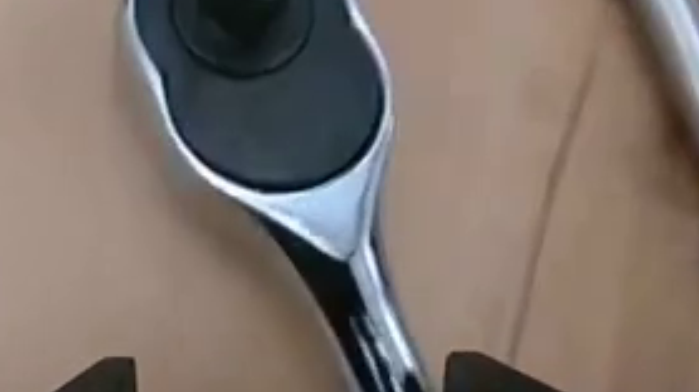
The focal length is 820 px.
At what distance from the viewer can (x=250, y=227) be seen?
0.127 metres

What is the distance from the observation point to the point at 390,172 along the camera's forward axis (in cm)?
13.6

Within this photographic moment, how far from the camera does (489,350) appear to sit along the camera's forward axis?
132 mm

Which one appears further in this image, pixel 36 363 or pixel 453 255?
pixel 453 255

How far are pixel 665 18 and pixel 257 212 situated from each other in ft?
0.268

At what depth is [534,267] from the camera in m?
0.138

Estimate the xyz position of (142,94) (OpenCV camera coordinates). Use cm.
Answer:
(-3.3, -1.6, 12.8)

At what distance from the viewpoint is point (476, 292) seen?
13.4cm

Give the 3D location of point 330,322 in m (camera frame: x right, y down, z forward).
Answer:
(-0.003, 0.018, 0.118)

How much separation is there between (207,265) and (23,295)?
0.092 ft

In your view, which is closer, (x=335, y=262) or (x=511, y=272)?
(x=335, y=262)

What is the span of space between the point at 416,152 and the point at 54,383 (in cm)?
6.8

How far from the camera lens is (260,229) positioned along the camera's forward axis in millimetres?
116

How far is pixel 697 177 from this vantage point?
14.9 centimetres

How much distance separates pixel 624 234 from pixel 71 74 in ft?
0.309

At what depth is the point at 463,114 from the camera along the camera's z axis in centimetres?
14.1
